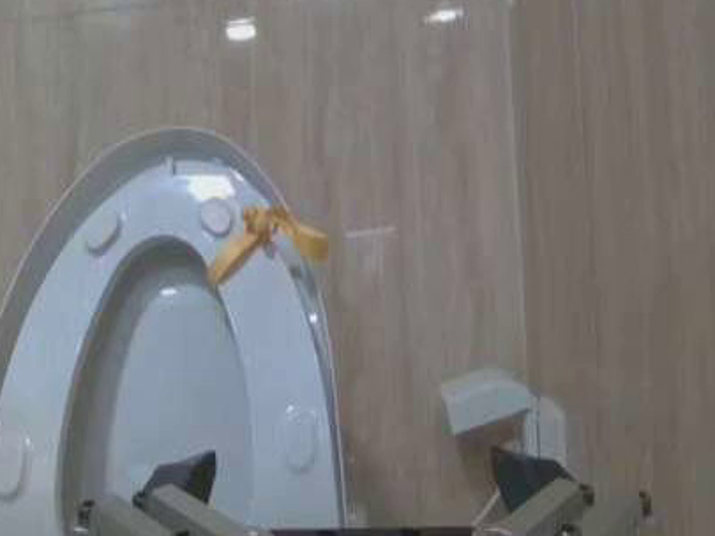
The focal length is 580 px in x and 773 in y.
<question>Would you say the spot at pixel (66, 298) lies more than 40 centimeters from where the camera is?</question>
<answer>Yes.</answer>
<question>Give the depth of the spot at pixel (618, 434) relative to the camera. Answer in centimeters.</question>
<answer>About 62.5 centimeters.</answer>
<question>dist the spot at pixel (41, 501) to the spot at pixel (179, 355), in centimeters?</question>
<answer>About 17.8 centimeters.</answer>
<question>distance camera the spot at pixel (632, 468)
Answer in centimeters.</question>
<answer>About 59.6 centimeters.</answer>
